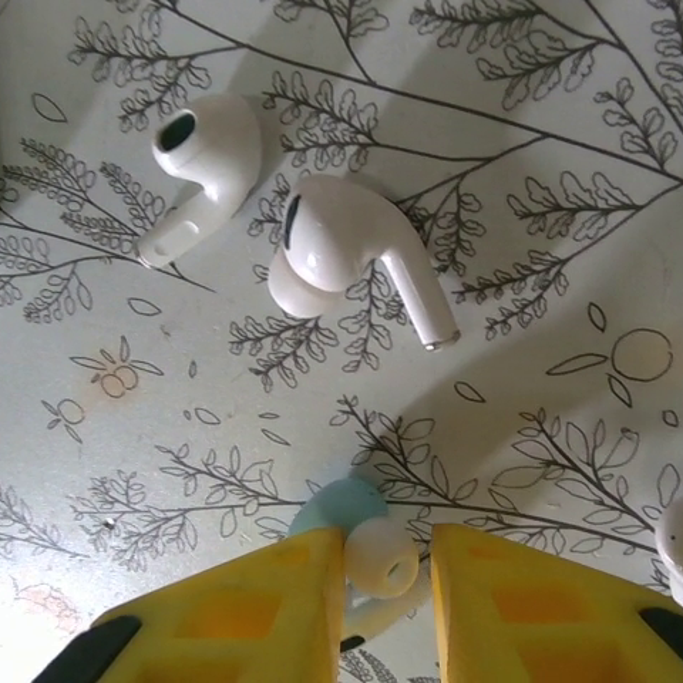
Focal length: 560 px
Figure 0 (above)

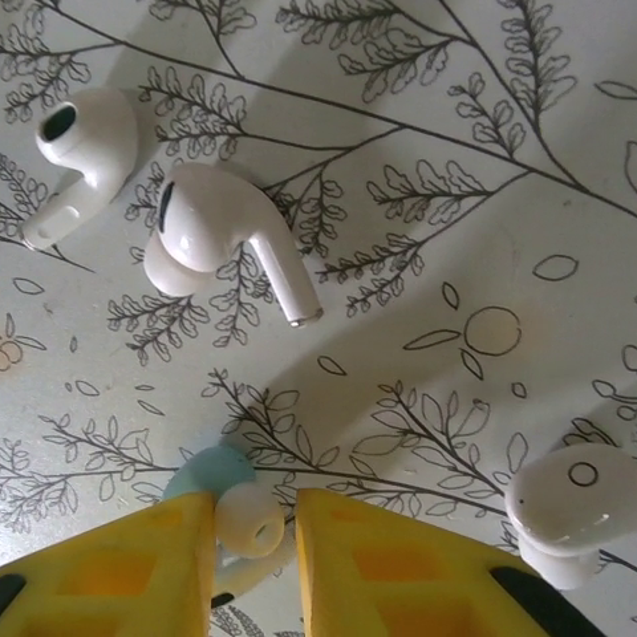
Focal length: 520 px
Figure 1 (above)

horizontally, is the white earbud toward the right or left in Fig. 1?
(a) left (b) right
(a) left
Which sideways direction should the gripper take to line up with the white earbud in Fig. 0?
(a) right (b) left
(b) left
